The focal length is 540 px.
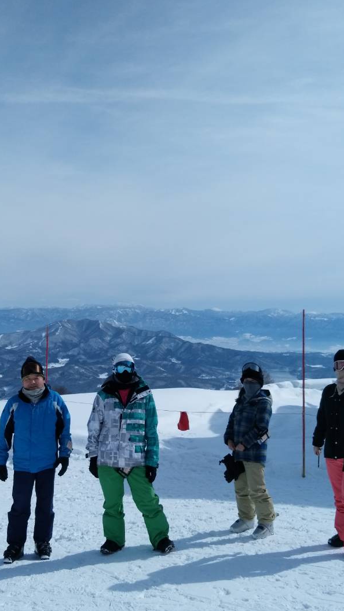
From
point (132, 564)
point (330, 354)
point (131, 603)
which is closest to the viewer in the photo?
point (131, 603)

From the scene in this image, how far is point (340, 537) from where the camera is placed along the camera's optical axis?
5.35 meters

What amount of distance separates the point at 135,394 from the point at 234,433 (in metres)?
1.27

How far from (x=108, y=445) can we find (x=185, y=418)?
6.83 metres

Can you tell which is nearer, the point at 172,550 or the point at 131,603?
the point at 131,603

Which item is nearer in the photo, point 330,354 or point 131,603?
point 131,603

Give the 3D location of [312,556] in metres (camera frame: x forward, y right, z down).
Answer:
(5.12, 1.34, 2.42)

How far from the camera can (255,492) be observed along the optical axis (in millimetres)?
5653

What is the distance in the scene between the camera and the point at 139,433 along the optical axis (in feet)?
16.7

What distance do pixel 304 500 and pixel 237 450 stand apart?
8.45 feet

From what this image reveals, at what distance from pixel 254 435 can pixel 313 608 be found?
186cm

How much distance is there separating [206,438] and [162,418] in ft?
6.28

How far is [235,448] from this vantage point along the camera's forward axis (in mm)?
5641

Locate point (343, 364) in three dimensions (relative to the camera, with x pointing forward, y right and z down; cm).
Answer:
(530, 168, 60)

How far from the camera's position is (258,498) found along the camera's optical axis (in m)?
5.65

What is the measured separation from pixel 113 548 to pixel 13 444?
1.43 metres

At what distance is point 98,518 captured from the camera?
6.58 meters

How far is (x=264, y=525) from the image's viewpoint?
5.69 metres

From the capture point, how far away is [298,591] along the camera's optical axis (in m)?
4.29

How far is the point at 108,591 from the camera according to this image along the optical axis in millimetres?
4302

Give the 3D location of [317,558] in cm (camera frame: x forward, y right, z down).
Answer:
(505, 137, 240)

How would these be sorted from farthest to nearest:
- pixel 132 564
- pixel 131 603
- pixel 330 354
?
pixel 330 354, pixel 132 564, pixel 131 603
